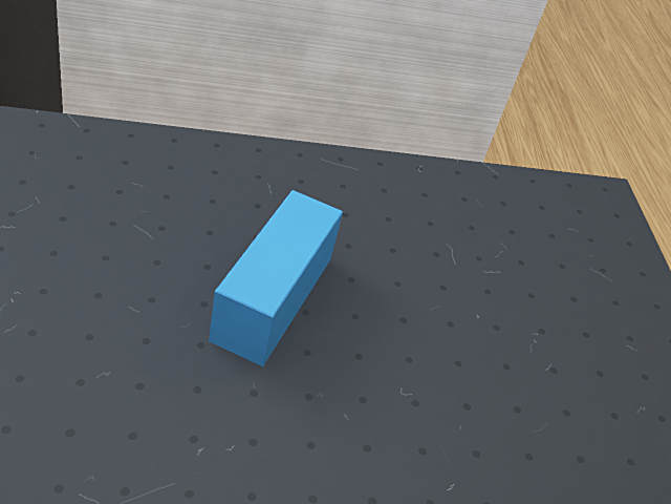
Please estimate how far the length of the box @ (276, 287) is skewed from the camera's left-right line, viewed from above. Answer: 67°.
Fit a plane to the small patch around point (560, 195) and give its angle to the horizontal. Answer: 0°.
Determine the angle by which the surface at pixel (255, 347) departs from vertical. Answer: 0°.
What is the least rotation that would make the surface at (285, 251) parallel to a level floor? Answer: 0°.
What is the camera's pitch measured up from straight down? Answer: 46°.
